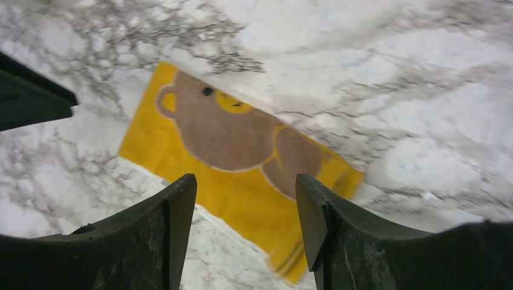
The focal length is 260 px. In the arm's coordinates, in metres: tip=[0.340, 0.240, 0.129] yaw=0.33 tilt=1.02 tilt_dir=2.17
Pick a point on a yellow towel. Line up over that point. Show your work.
Yellow towel: at (198, 133)
Where the gripper would land: (290, 175)
Gap right in the image ≈ -0.101 m
Gap up in the image ≈ 0.045 m
Image right, in the arm's axes = (cos(yaw), sin(yaw)) = (cos(0.33), sin(0.33)) = (0.946, 0.324)
Image up, in the arm's axes = (-sin(yaw), cos(yaw)) = (-0.324, 0.946)
Move = gap right × image right + gap up × image up = -0.101 × (0.946, 0.324) + 0.045 × (-0.324, 0.946) = (-0.110, 0.010) m
Target = tip + move = (0.340, 0.240) + (-0.110, 0.010) = (0.230, 0.250) m
Length of the move = √((-0.110)² + 0.010²) = 0.110 m
Lined up already (within 0.02 m)? 0.110 ≥ 0.02, so no
